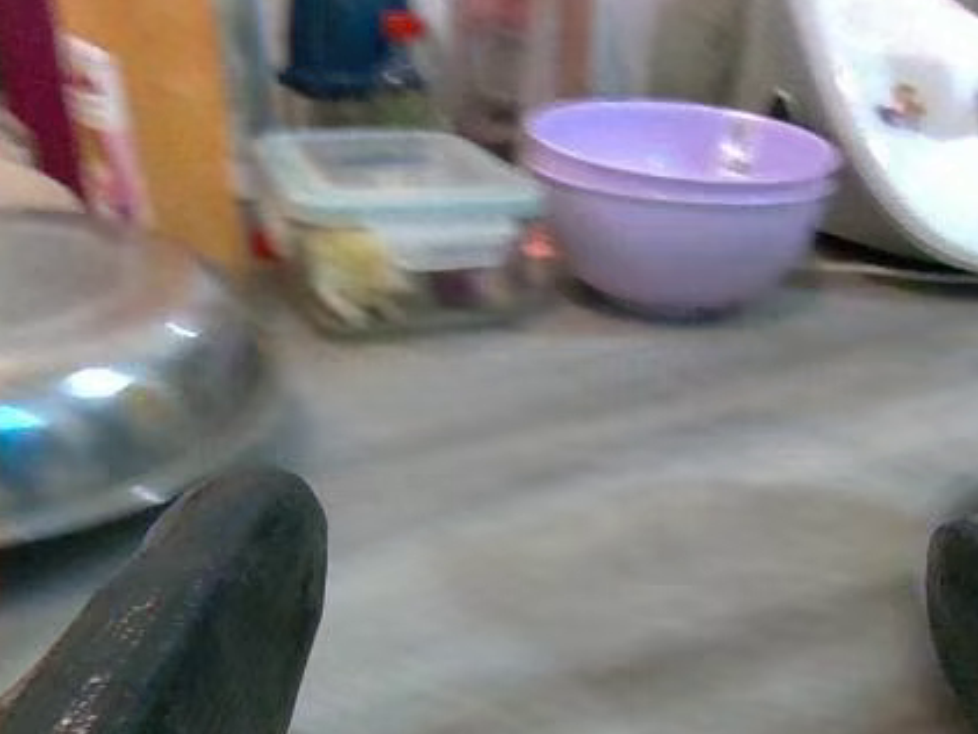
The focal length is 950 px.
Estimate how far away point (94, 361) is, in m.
0.244
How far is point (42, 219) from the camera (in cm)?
30.4
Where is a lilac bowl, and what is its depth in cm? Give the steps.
Position in the image: (677, 193)
Endpoints: (546, 200), (820, 218)
Size in pixels = √((820 − 546)² + (218 − 200)²) = 275 px
Physical size ≈ 12.0 cm
Depth = focal length × physical size ÷ size in pixels = 950 × 12.0 ÷ 275 = 41.5 cm
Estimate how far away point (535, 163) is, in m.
0.410
